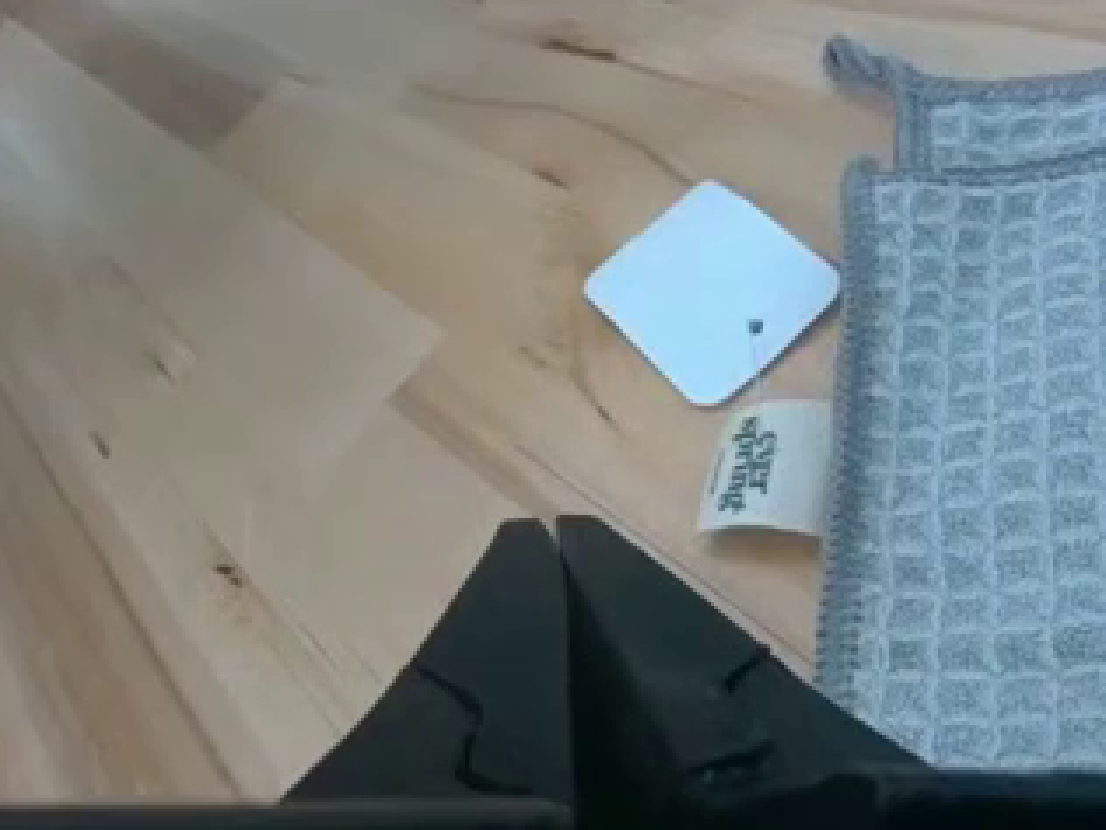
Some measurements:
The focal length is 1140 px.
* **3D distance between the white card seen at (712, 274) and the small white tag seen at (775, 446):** 47 mm
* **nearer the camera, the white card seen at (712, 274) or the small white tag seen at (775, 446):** the small white tag
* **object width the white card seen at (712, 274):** 36 mm
